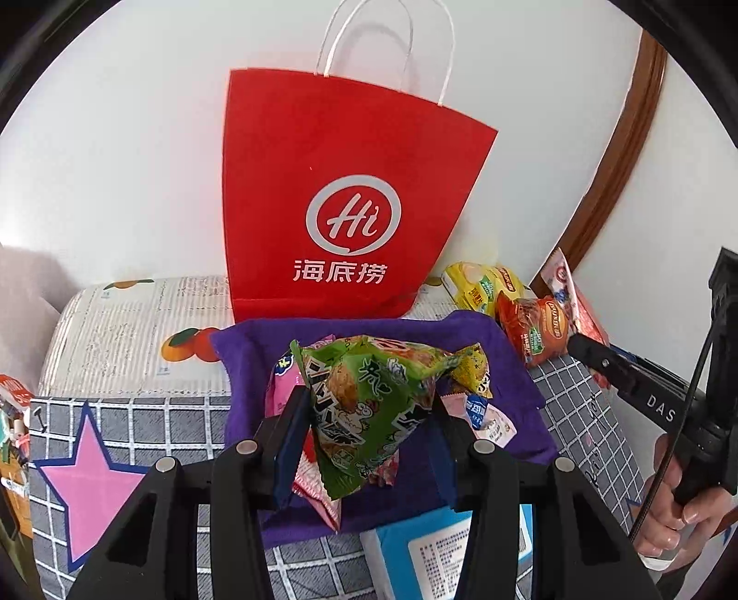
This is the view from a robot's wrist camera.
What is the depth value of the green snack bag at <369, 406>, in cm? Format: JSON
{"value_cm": 9.6}
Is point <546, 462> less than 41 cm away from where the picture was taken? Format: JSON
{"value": true}
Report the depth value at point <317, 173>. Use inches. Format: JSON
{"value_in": 7.6}
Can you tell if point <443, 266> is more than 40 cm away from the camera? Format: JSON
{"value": true}
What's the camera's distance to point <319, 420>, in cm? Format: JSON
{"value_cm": 10.5}
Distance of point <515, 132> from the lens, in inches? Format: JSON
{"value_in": 12.4}
